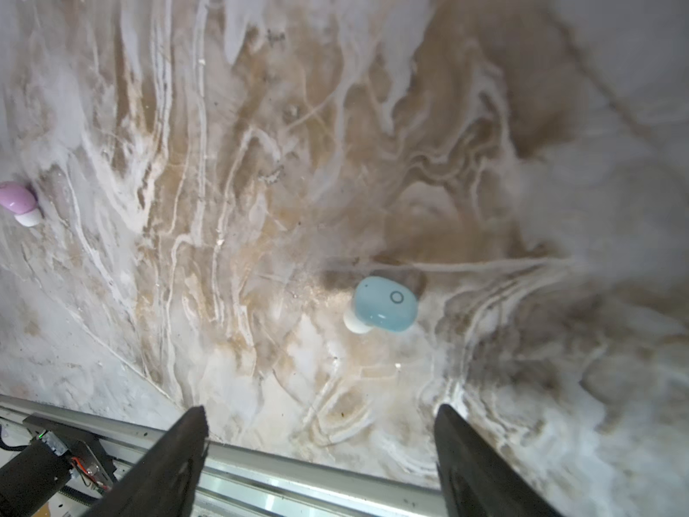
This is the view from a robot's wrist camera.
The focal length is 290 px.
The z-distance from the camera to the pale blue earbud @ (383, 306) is 9.4 cm.
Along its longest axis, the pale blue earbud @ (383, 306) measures 2.2 cm.
